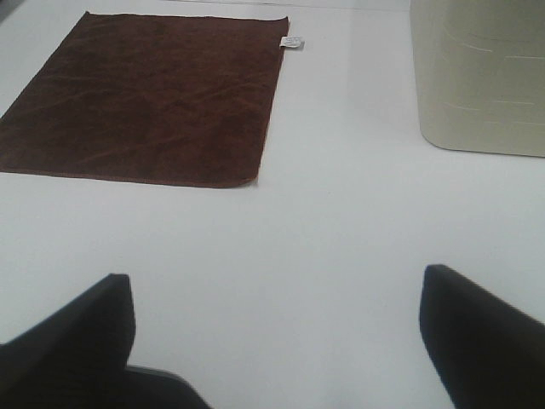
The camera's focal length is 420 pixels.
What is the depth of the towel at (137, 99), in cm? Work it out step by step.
True span ~ 32.8 cm
Edge pixels: (18, 96), (272, 103)
Apparent span = sqrt((272 - 18)**2 + (103 - 96)**2) = 254 px
Distance from the camera = focal length * true span / apparent span = 420 * 32.8 / 254 = 54.2 cm
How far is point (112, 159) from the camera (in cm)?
48.1
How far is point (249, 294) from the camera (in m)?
0.38
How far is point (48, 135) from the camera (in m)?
0.51
